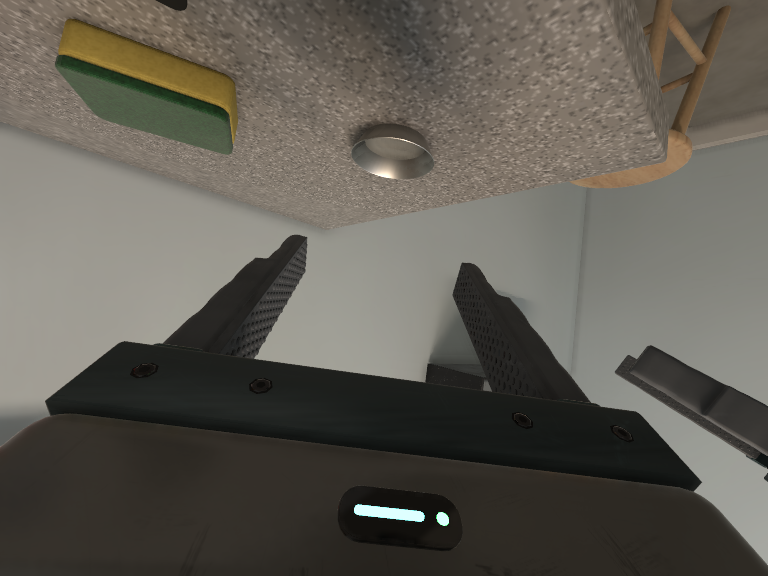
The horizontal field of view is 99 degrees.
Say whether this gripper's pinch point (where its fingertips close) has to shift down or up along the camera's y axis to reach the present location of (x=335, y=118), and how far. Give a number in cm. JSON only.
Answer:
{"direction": "up", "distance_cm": 12.1}

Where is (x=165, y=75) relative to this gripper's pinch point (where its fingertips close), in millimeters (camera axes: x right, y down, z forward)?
(-140, -124, 2)

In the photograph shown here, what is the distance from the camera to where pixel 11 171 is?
361 mm

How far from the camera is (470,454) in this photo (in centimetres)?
6.4

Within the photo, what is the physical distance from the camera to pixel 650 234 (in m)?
1.394

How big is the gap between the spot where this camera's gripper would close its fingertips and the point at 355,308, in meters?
0.482

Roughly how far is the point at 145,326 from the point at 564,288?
1512 millimetres

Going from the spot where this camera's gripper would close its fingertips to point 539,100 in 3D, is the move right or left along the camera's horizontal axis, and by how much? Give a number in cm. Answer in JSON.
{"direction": "right", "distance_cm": 10.0}

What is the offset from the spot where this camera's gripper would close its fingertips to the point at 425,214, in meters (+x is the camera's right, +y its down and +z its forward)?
(0.105, -0.172, 0.613)

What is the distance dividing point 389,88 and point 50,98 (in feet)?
1.020

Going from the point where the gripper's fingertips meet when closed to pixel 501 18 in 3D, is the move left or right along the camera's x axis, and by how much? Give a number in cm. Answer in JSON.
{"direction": "right", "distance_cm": 5.8}

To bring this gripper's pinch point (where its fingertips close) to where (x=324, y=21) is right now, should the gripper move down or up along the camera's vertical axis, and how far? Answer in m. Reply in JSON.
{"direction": "up", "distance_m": 0.128}

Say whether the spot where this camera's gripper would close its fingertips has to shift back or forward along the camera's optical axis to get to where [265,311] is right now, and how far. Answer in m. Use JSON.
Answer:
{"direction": "back", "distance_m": 0.077}

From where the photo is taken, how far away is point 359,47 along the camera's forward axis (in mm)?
187

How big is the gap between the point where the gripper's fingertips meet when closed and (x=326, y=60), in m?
0.131

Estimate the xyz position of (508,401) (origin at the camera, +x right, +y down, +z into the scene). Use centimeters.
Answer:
(3.0, 2.7, 7.9)

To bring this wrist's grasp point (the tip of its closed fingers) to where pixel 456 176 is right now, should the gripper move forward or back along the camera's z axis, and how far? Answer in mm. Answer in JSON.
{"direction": "forward", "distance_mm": 122}

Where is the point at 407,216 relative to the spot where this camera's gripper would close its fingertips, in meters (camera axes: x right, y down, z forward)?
(0.057, -0.157, 0.571)

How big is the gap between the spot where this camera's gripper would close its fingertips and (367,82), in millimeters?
122

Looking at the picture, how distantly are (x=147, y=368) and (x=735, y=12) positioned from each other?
150.3 cm
